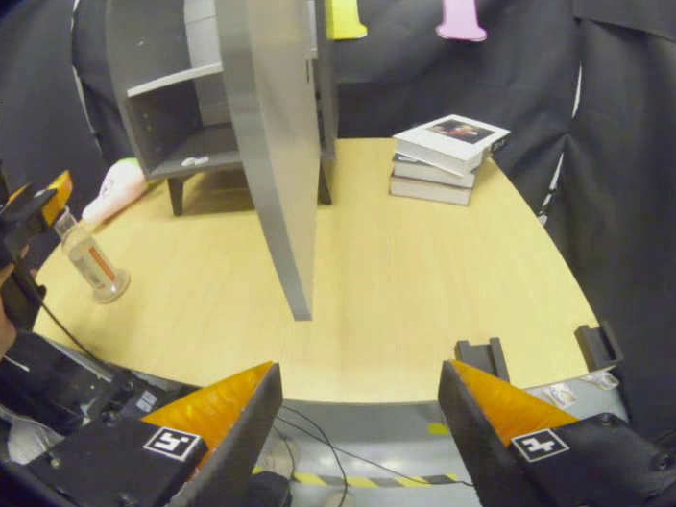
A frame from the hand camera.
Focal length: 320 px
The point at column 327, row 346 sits 14.1 inches from the camera.
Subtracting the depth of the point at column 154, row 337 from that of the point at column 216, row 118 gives 10.6 inches.
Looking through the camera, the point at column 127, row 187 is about 23.7 inches away.
